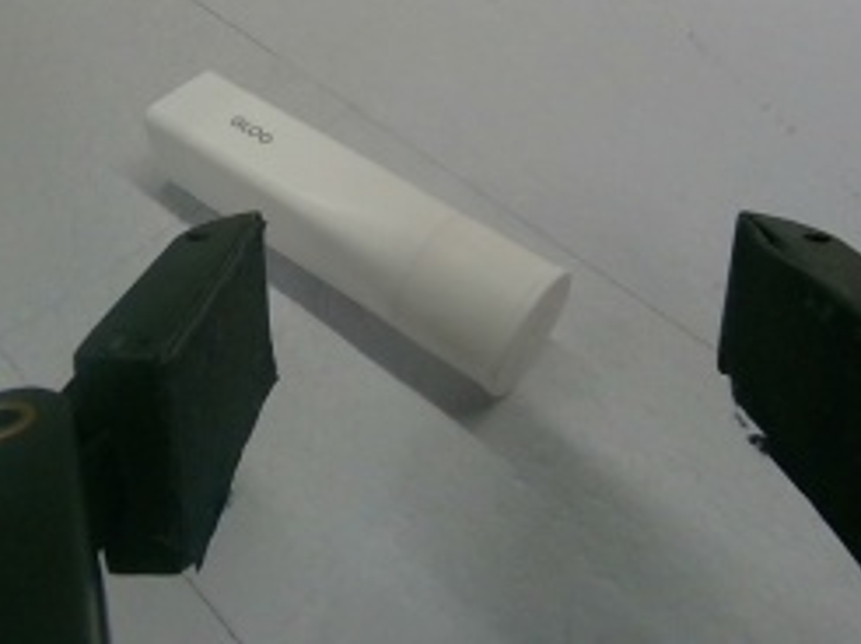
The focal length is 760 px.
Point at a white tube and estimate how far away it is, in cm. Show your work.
Position in the image: (365, 225)
Opposite edges: (315, 274), (384, 168)
Span in the image = sqrt((384 - 315)^2 + (274 - 168)^2) = 126 px
True span: about 2.4 cm
Distance = focal length * true span / span in the image = 760 * 2.4 / 126 = 14.5 cm
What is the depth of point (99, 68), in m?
0.193
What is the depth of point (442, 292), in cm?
12.7
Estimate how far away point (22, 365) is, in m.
0.138
